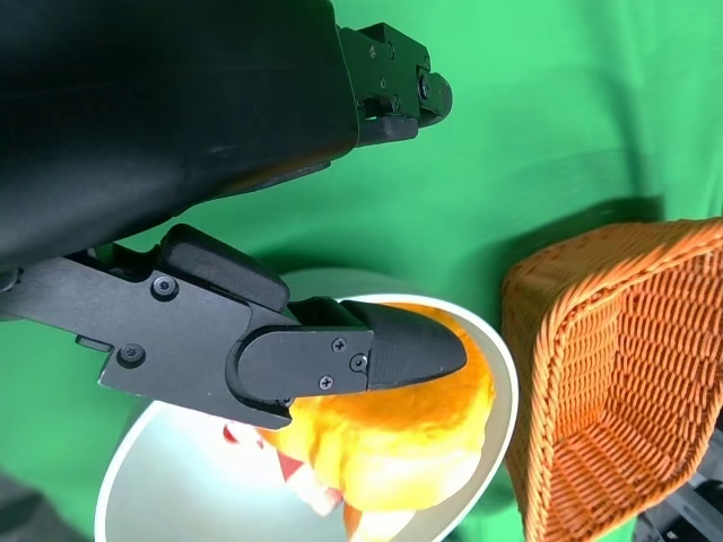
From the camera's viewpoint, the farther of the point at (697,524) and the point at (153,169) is the point at (697,524).
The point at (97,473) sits 268 millimeters from the camera.
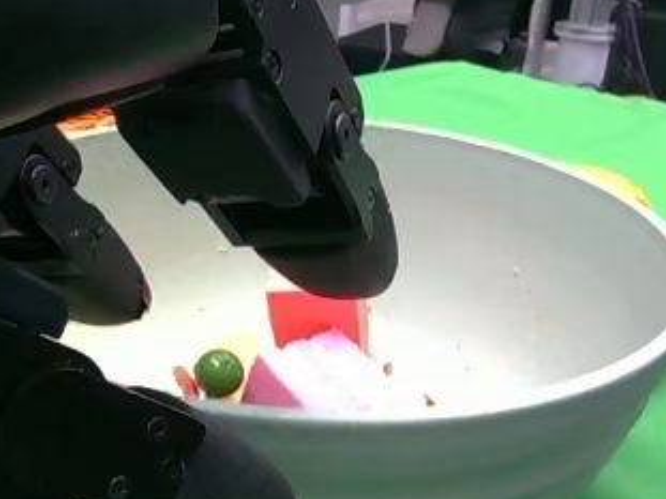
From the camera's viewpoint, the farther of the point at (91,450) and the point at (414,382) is the point at (414,382).
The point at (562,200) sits 310 millimeters from the camera.
